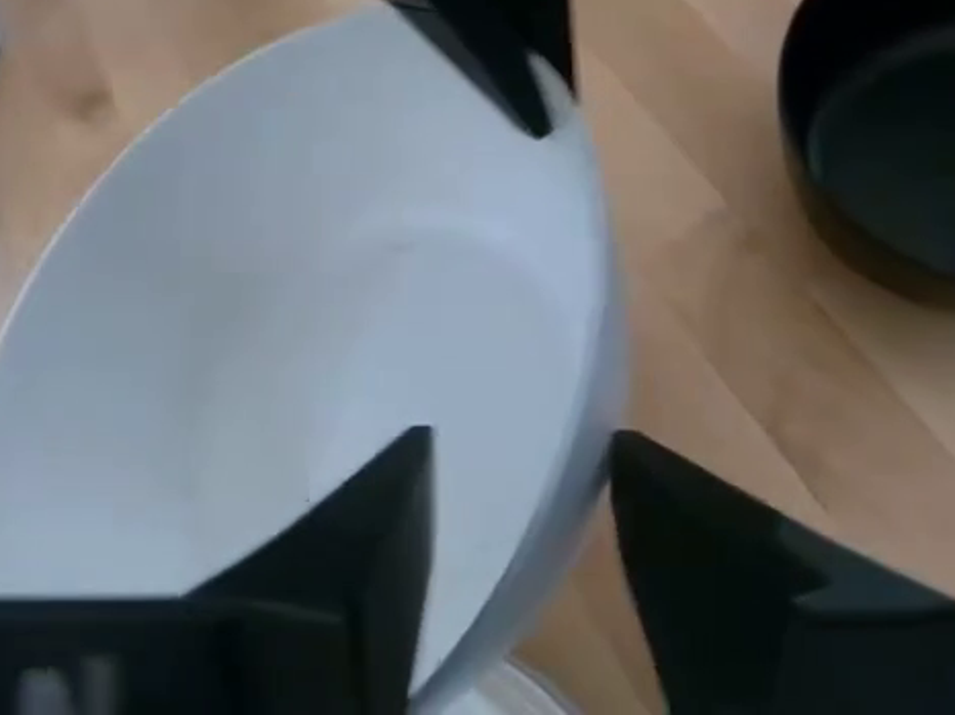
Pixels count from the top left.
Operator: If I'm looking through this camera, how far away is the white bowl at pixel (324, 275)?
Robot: The camera is 7.7 inches from the white bowl at pixel (324, 275).
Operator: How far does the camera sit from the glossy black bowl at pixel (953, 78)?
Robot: Its depth is about 10.6 inches.
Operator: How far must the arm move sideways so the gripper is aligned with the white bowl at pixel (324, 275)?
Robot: Maybe 2.2 inches left.
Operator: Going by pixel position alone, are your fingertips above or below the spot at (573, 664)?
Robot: In the image, the fingertips are above the spot at (573, 664).
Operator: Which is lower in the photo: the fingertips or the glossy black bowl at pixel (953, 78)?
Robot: In the photo, the fingertips appear lower than the glossy black bowl at pixel (953, 78).
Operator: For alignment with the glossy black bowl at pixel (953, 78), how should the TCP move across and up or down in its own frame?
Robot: To center the glossy black bowl at pixel (953, 78) on the tool axis, the gripper moves 7.4 inches right and 2.6 inches up.
